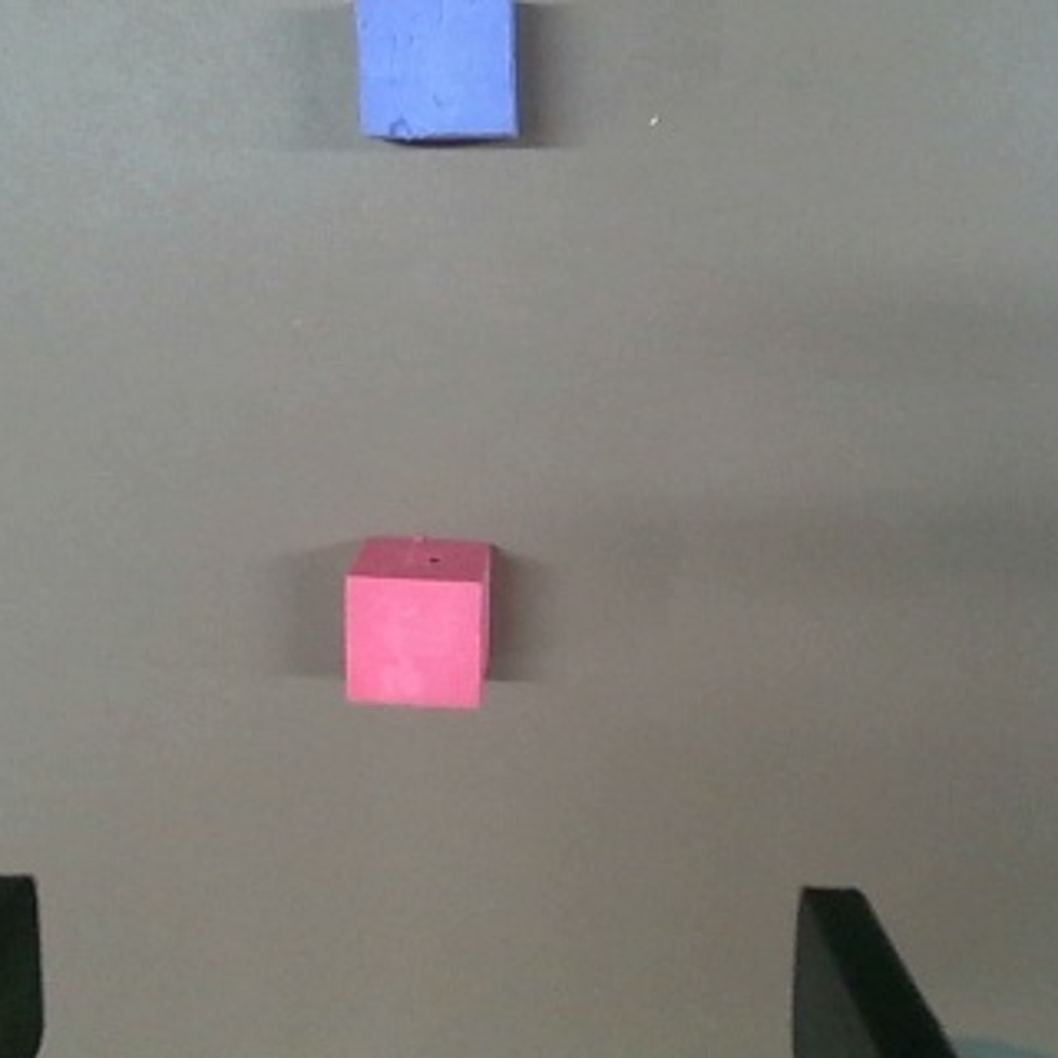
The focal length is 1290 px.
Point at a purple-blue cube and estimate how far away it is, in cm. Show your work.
Pixel: (441, 34)
Opposite edges: (362, 63), (514, 58)
Size in pixels = √((514 − 362)² + (63 − 58)²) = 152 px
Physical size ≈ 6.0 cm
Distance from the camera = focal length × physical size / size in pixels = 1290 × 6.0 / 152 = 50.9 cm
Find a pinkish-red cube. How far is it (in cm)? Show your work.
Pixel: (418, 593)
Opposite edges: (418, 540), (418, 705)
Size in pixels = 705 − 540 = 165 px
Physical size ≈ 7.7 cm
Distance from the camera = focal length × physical size / size in pixels = 1290 × 7.7 / 165 = 60.2 cm
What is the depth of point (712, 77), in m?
0.557
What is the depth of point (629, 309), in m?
0.582
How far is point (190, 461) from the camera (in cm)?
60.8
